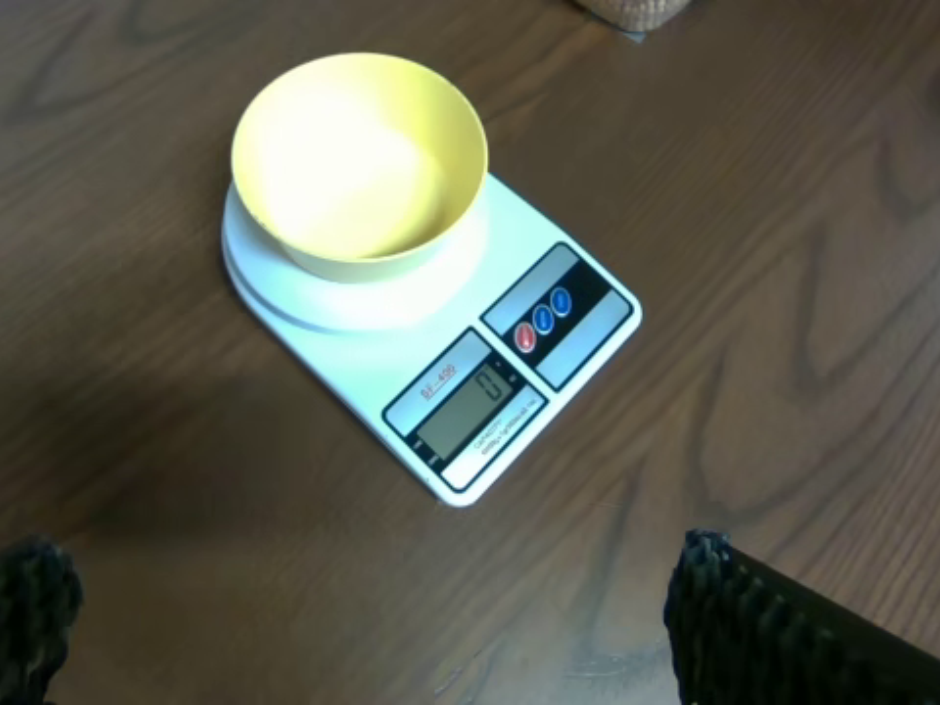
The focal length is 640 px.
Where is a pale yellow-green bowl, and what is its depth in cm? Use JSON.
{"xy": [361, 153], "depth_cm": 33.3}
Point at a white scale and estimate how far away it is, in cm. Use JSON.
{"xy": [457, 349], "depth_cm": 32.3}
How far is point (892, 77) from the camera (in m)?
0.418
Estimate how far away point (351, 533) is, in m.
0.309
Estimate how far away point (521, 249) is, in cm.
34.4
